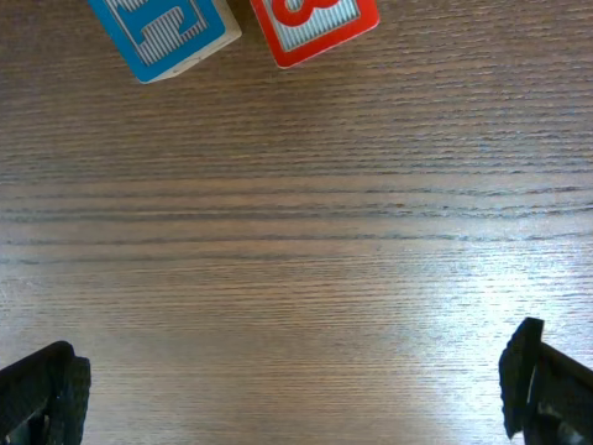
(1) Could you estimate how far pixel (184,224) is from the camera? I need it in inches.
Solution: 6.6 inches
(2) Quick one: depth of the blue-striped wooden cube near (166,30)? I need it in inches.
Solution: 4.3 inches
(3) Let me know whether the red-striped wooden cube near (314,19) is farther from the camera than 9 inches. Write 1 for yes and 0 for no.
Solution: 0
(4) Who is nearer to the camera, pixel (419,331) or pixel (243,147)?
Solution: pixel (243,147)
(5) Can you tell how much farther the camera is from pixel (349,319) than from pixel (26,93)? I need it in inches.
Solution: 1.6 inches
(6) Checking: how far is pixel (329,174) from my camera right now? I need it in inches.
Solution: 6.2 inches
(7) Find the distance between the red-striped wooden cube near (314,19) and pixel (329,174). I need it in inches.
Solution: 2.4 inches
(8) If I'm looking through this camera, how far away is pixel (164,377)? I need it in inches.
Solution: 8.0 inches
